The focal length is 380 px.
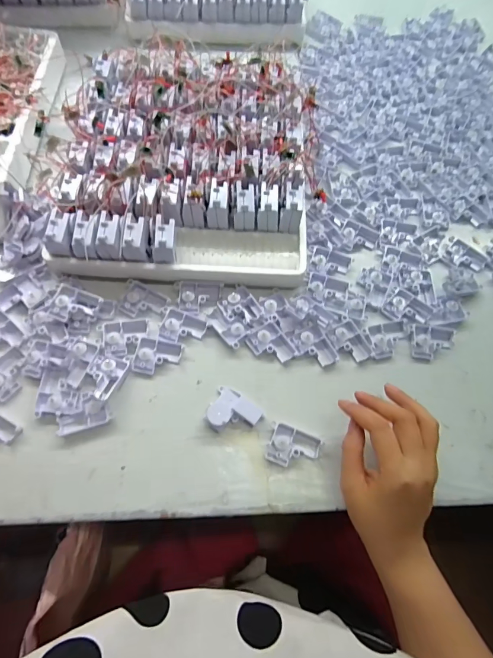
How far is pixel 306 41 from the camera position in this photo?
0.63 meters

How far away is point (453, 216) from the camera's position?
0.49 metres

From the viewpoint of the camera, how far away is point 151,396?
1.258 ft

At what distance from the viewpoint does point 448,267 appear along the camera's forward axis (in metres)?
0.46

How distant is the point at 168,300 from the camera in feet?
1.38

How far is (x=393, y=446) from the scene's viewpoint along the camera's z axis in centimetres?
31.2

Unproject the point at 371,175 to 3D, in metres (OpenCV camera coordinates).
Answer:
(0.165, -0.204, 0.510)

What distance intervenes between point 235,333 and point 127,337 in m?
0.11

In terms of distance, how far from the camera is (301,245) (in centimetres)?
43.2

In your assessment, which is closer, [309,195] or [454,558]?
[309,195]

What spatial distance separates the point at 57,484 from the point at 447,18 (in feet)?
3.06

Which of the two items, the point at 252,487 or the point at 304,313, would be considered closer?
the point at 252,487

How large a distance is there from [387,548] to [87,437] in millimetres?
281

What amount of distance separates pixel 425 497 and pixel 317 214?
0.33 metres

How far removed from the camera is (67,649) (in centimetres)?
21.2

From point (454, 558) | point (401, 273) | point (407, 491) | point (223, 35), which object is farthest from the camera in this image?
point (454, 558)

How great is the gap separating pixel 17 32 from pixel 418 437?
28.04 inches

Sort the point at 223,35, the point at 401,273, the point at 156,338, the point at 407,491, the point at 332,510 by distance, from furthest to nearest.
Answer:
1. the point at 223,35
2. the point at 401,273
3. the point at 156,338
4. the point at 332,510
5. the point at 407,491

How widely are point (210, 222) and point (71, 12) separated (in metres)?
0.49

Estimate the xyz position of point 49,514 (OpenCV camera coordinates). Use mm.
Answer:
(-172, 162, 336)

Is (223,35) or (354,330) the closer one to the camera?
(354,330)

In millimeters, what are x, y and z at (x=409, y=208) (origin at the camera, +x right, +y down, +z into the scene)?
(209, -155, 494)

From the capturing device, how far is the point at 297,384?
39.9cm
